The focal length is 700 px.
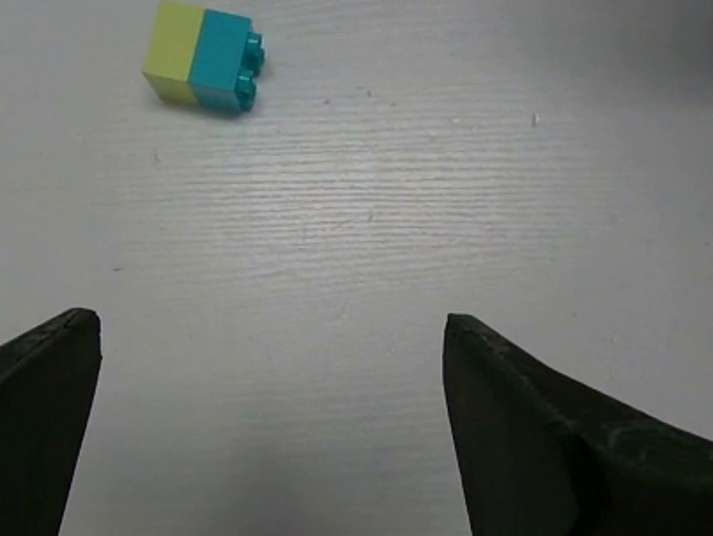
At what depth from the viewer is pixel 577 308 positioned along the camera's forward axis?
30.5 centimetres

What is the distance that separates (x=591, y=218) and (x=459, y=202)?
5.7 centimetres

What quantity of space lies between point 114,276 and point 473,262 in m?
0.155

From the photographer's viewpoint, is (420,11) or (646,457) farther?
(420,11)

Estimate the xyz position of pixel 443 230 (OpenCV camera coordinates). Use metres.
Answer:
(0.037, -0.016, 0.304)

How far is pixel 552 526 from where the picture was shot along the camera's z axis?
88 millimetres

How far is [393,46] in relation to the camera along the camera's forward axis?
30.9 cm

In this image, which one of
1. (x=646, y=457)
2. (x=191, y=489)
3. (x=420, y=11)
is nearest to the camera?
(x=646, y=457)

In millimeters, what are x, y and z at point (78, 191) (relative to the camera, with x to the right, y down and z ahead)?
(-123, -34, 296)

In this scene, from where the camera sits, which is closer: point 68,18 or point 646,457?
point 646,457

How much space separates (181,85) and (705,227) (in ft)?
0.756

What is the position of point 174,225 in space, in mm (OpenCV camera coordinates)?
(-80, -19, 298)

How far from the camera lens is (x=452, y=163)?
30.7 cm

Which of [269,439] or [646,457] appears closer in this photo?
[646,457]

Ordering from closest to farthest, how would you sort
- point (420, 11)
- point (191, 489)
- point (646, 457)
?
1. point (646, 457)
2. point (191, 489)
3. point (420, 11)

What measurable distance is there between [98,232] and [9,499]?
0.210 meters

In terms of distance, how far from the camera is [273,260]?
299 mm

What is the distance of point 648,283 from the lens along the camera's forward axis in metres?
0.307

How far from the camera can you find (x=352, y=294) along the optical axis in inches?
11.81

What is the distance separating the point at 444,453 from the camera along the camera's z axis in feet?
0.976

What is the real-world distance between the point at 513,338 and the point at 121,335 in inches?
6.62

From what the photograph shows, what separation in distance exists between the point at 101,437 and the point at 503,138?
0.216 m

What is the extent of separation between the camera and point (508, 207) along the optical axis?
30.6cm
